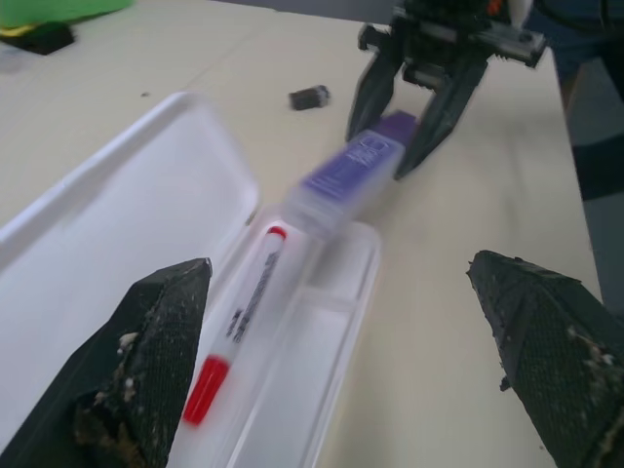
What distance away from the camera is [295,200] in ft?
0.555

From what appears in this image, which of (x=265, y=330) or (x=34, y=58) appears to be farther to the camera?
(x=34, y=58)

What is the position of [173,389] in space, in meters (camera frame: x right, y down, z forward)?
(-0.027, 0.029, 0.074)

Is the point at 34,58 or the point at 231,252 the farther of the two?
the point at 34,58

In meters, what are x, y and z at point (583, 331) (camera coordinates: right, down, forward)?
(0.045, 0.016, 0.063)

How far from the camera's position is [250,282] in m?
0.232

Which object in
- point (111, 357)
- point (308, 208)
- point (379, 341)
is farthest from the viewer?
point (379, 341)

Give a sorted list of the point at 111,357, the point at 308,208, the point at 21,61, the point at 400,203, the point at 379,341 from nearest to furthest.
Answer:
the point at 111,357 → the point at 308,208 → the point at 379,341 → the point at 400,203 → the point at 21,61

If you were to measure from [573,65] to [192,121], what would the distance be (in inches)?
35.18

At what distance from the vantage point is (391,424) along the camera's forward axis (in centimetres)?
18.8

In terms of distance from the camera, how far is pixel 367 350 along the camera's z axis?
0.213m

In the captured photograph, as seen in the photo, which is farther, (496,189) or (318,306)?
(496,189)

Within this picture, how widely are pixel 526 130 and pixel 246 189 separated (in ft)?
0.889

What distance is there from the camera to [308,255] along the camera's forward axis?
0.258m

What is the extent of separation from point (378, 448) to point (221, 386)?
84 mm

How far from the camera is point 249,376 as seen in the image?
204mm

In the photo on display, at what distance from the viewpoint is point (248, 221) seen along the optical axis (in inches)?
10.75

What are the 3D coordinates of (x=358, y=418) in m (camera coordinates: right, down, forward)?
(0.023, 0.090, 0.190)

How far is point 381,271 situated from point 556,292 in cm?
17.7

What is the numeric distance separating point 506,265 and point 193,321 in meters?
0.073

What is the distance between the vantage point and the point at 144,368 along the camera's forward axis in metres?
0.063

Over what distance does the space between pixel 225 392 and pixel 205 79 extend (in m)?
0.353

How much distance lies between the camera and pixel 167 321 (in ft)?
0.240
